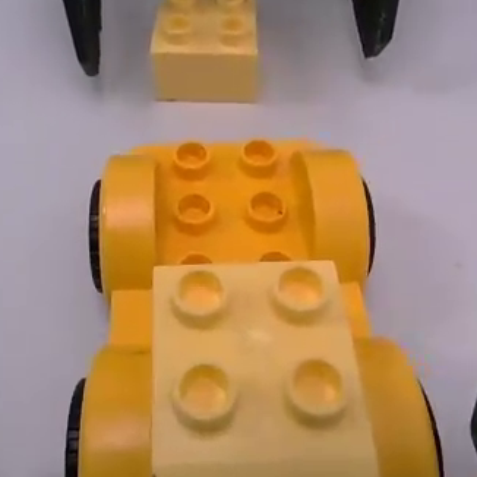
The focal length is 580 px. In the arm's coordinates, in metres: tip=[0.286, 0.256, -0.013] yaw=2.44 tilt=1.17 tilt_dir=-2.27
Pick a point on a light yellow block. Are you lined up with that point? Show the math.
Light yellow block: pixel (264, 447)
Spot straight below the gripper: (196, 407)
Error right in the image: about 0.011 m
Error up in the image: about -0.009 m
Image right, in the arm's axes = (cos(yaw), sin(yaw)) = (cos(2.44), sin(2.44)) = (-0.764, 0.645)
Image up, in the arm's axes = (-sin(yaw), cos(yaw)) = (-0.645, -0.764)
Move = error right * image right + error up * image up = 0.011 * (-0.764, 0.645) + (-0.009) * (-0.645, -0.764) = (-0.003, 0.014) m
New position = tip + move = (0.286, 0.256) + (-0.003, 0.014) = (0.283, 0.270) m
Length of the move = sqrt((-0.003)^2 + 0.014^2) = 0.014 m
Lined up (within 0.02 m)? 0.014 < 0.02, so yes
